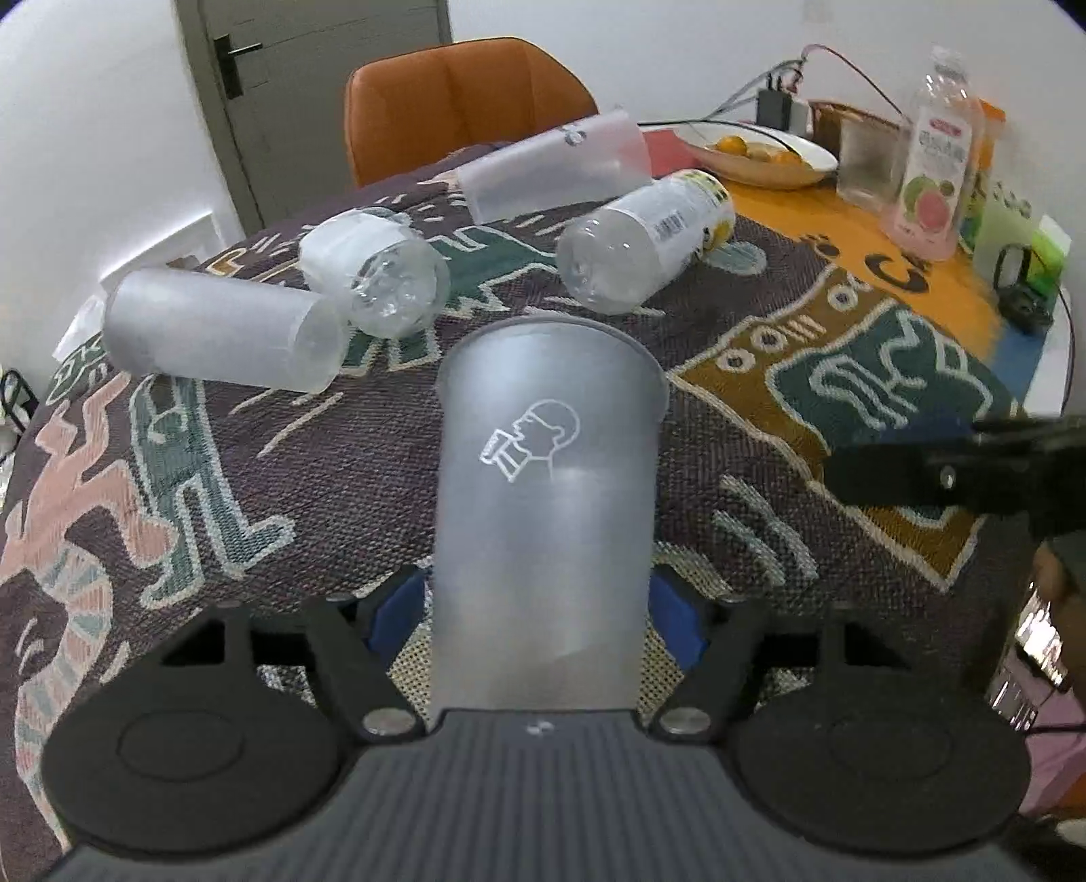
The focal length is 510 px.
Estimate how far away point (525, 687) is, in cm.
10.6
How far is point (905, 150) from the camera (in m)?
0.314
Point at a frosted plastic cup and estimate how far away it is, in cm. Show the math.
Location: (556, 408)
Opposite edges: (437, 517), (653, 522)
Size in pixels = √((653 - 437)² + (522 - 517)²) = 216 px
True size ≈ 5.6 cm
Distance from the camera = focal length × true size / size in pixels = 510 × 5.6 / 216 = 13.2 cm
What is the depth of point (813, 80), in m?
0.584
